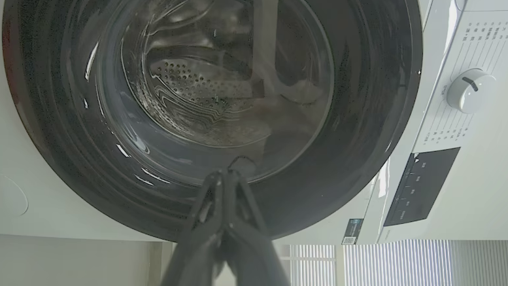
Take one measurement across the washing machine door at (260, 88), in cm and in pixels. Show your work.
Actual span ~ 49.3 cm
Opposite edges: (10, 88), (416, 88)
Apparent span = 416 - 10 = 406 px
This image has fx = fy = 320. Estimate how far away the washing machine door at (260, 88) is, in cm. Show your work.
Depth = focal length * actual span / apparent span = 320 * 49.3 / 406 = 38.9 cm
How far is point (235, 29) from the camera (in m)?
0.427
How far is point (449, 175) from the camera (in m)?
0.522
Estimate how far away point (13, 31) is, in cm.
36.0
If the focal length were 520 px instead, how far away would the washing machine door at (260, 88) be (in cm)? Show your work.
Depth = focal length * actual span / apparent span = 520 * 49.3 / 406 = 63.1 cm
